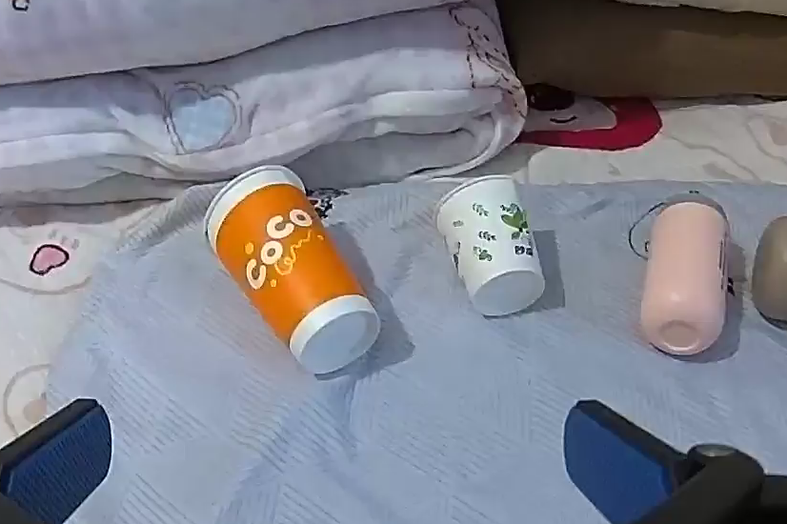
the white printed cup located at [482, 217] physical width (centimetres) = 5.6
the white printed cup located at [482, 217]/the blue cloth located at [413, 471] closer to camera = blue cloth
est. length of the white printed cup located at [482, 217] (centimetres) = 9.7
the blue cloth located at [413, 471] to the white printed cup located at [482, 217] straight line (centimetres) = 17.8
